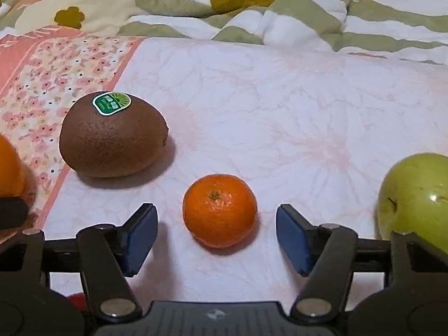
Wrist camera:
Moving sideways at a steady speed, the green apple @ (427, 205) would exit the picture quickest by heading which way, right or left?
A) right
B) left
A
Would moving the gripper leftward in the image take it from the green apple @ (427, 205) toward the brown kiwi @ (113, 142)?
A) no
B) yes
B
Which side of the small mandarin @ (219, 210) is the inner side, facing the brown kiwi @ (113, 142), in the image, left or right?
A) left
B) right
A
